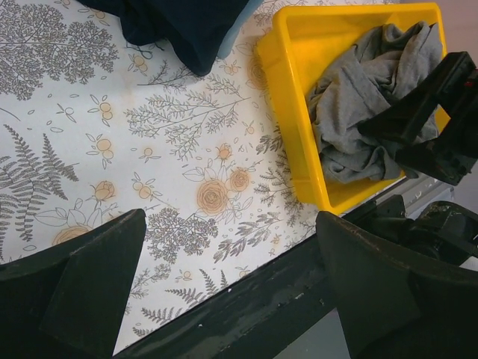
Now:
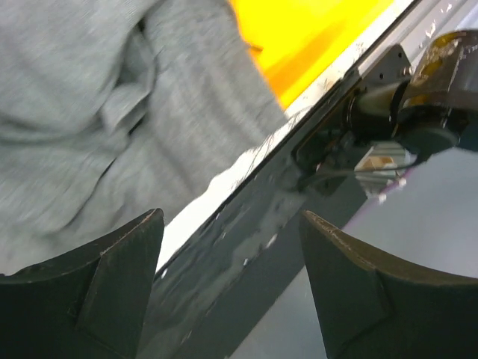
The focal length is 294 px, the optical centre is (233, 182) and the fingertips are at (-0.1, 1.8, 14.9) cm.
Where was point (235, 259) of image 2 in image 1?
[273, 300]
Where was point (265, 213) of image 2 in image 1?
[300, 274]
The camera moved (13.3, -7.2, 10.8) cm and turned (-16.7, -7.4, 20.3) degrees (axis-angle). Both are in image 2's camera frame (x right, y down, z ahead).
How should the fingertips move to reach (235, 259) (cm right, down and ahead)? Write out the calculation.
Match in image 1: (273, 300)
Lens distortion: small
With the camera's turn undone = (273, 300) rotated by (16.7, 7.4, -20.3) degrees = (331, 186)
Disparity in x = 331 - 235 = 96 px
Pixels from centre = 331 - 233 = 98 px
Depth = (focal length * move right - pixels from centre * move ahead) / disparity = (294 * 13.3 - 98 * 10.8) / 96 = (3910.2 - 1058.4) / 96 = 2851.8 / 96 = 29.7 cm
Right of the camera = (x - centre x) * depth / focal length = (235 - 233) * 29.7 / 294 = 0.2 cm
Down from the camera = (y - centre y) * depth / focal length = (259 - 182) * 29.7 / 294 = 7.8 cm
From the fingertips = (right, down, depth) - fingertips = (0.2, 7.8, 29.7) - (-0.1, 1.8, 14.9) = (0.3, 6.0, 14.8) cm
Between the fingers? no
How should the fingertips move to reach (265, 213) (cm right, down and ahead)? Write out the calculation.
Match in image 1: (300, 274)
Lens distortion: small
With the camera's turn undone = (300, 274) rotated by (16.7, 7.4, -20.3) degrees = (351, 154)
Disparity in x = 351 - 265 = 86 px
Pixels from centre = 351 - 233 = 118 px
Depth = (focal length * move right - pixels from centre * move ahead) / disparity = (294 * 13.3 - 118 * 10.8) / 86 = (3910.2 - 1274.4) / 86 = 2635.8 / 86 = 30.6 cm
Right of the camera = (x - centre x) * depth / focal length = (265 - 233) * 30.6 / 294 = 3.3 cm
Down from the camera = (y - centre y) * depth / focal length = (213 - 182) * 30.6 / 294 = 3.2 cm
From the fingertips = (right, down, depth) - fingertips = (3.3, 3.2, 30.6) - (-0.1, 1.8, 14.9) = (3.4, 1.4, 15.7) cm
Between the fingers? no
